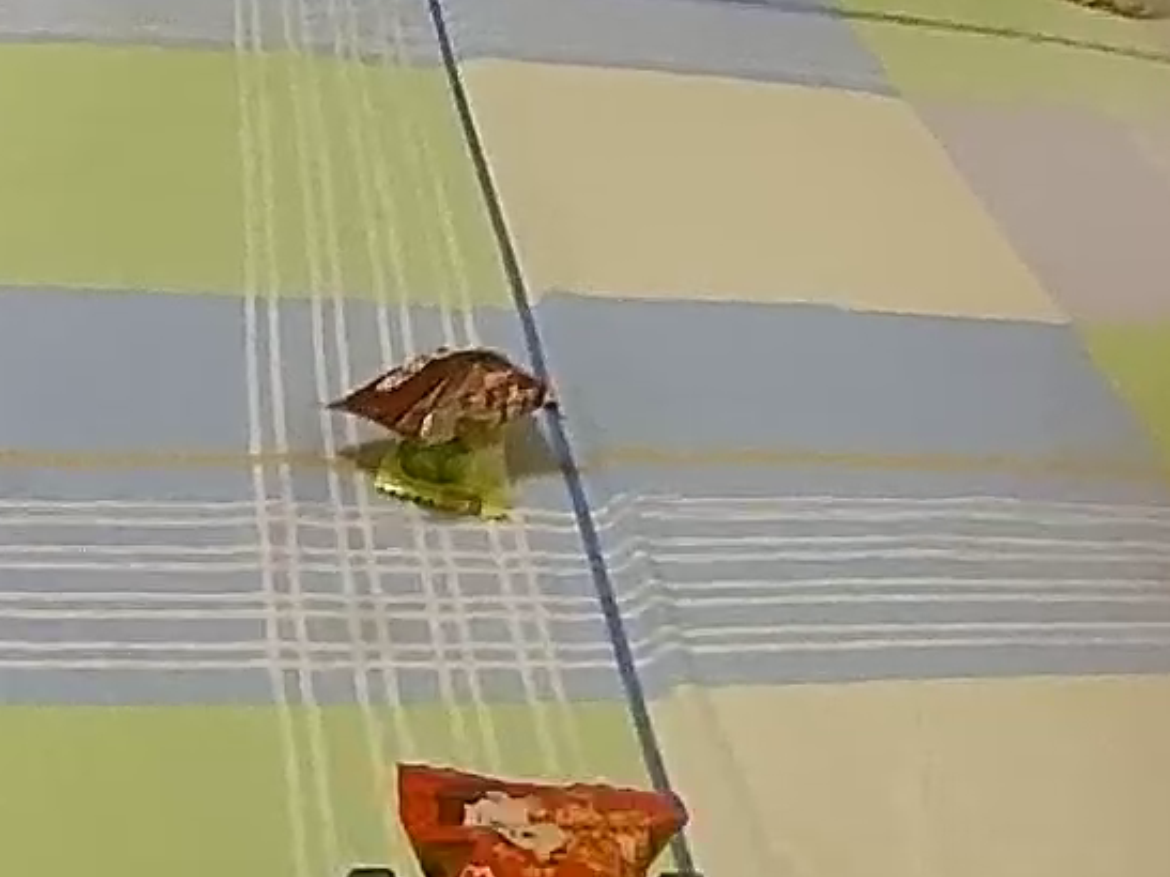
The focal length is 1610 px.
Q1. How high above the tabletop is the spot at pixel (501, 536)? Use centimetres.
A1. approximately 0.0 cm

